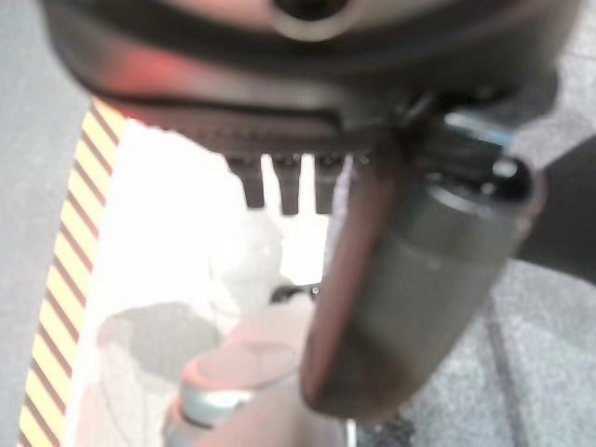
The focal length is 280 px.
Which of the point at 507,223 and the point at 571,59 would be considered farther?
the point at 571,59

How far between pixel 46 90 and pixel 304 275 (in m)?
0.607

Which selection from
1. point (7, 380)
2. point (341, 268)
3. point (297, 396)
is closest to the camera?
point (341, 268)

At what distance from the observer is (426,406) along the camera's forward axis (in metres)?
0.473

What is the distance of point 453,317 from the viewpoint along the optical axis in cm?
6.2

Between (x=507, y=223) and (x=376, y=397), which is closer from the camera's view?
(x=507, y=223)

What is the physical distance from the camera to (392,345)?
0.069 meters

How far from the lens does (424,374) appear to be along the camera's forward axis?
0.245 ft

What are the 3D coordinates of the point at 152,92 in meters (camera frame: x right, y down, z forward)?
(-0.029, -0.026, 0.051)

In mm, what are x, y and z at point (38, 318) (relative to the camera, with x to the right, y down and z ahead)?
(-490, 151, 501)

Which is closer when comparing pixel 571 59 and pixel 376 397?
pixel 376 397

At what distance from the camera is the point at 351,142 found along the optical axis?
0.205 feet

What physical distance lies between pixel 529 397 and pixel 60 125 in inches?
38.63

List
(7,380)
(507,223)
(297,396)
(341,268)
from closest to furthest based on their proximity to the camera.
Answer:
(507,223)
(341,268)
(297,396)
(7,380)

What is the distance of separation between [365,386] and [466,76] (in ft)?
0.253

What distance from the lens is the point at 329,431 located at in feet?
0.382

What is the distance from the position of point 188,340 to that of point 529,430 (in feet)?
1.996

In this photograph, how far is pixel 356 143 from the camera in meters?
0.064

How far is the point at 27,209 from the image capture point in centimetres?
51.1

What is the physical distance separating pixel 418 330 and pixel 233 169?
10.7 centimetres

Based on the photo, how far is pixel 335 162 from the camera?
10.8cm

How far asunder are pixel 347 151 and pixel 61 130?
2.257 feet

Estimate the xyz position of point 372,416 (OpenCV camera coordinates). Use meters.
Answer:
(0.019, 0.058, 0.090)
